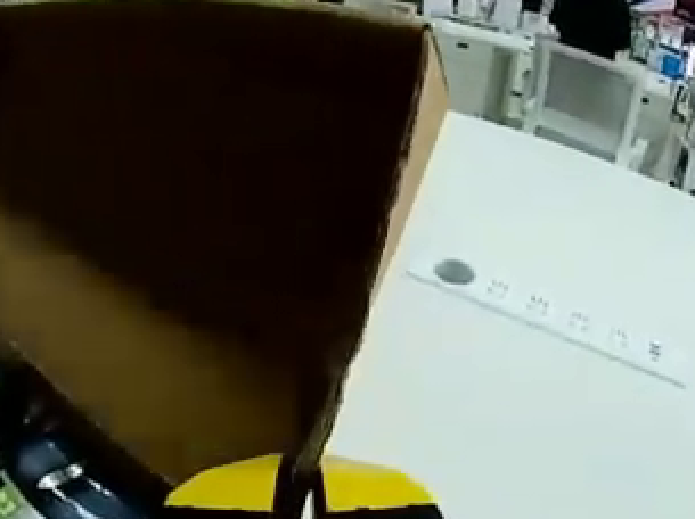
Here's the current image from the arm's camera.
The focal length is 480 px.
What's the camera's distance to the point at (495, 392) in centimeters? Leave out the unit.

32.5

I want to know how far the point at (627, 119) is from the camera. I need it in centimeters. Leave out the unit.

160.3

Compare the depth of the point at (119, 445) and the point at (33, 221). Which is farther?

point at (33, 221)

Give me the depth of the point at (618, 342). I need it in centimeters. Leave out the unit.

38.4

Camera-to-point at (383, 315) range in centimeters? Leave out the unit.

38.6

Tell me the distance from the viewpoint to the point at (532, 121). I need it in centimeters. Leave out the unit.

188.1

